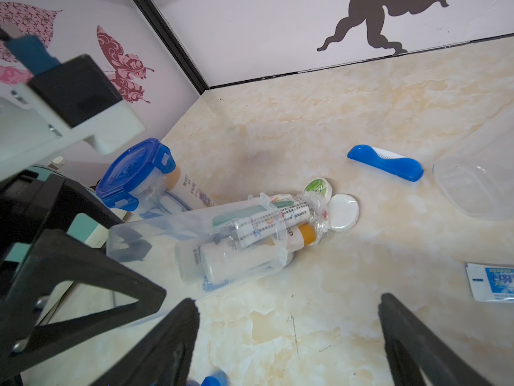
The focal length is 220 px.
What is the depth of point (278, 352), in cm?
21.5
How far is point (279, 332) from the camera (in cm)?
22.5
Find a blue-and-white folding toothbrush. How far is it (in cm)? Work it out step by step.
Location: (384, 160)
Edges: (352, 148), (422, 174)
Size in the image = sqrt((422 - 352)^2 + (174 - 148)^2) = 75 px
Physical size ≈ 9.6 cm
Depth = focal length * physical size / size in the image = 220 * 9.6 / 75 = 28.2 cm
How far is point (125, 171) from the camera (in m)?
0.247
